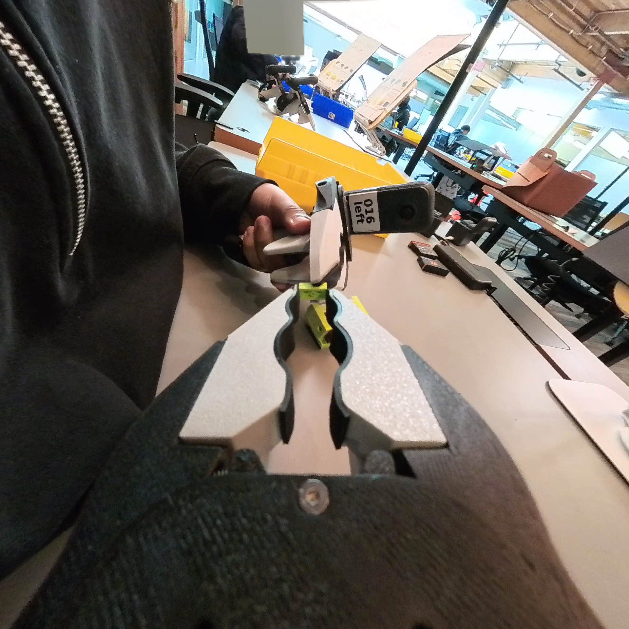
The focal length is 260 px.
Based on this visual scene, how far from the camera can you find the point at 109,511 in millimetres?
51

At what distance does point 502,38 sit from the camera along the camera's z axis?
4989mm

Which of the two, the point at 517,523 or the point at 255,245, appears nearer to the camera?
the point at 517,523

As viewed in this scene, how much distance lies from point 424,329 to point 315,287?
0.260 metres

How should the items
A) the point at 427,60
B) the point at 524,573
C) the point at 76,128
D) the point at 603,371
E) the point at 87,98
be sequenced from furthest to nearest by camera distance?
the point at 427,60, the point at 603,371, the point at 87,98, the point at 76,128, the point at 524,573

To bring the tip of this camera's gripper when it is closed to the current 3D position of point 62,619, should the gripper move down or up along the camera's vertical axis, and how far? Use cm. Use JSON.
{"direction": "down", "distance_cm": 5.8}

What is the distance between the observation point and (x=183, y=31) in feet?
4.375

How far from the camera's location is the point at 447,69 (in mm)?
4696

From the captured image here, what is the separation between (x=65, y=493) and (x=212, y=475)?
0.114 meters

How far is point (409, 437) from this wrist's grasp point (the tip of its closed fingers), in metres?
0.102

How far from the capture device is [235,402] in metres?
0.072

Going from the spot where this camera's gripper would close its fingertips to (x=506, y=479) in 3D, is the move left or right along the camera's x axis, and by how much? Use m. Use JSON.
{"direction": "right", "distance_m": 0.041}

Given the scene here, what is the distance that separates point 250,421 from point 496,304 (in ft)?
1.929

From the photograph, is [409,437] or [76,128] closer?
[409,437]

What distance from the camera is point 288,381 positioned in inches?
3.13

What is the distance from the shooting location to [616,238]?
1.174 ft

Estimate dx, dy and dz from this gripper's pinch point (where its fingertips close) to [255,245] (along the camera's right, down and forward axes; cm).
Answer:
(-5.5, -4.9, 9.1)

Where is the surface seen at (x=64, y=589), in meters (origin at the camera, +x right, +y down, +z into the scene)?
(-0.040, 0.044, 0.042)

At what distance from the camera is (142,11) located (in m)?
0.171

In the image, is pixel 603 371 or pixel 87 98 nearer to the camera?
pixel 87 98

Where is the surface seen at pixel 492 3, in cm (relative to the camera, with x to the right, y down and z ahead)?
(276.0, -481.8, 408.4)

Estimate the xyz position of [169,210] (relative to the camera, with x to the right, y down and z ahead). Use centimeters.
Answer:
(-12.7, -9.2, 23.3)

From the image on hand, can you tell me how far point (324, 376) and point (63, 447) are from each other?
0.577ft

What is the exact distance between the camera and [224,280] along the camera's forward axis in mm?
292

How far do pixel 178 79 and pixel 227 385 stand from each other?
5.169 feet

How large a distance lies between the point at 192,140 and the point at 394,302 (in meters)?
1.035

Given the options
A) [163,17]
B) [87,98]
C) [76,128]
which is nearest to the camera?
[76,128]
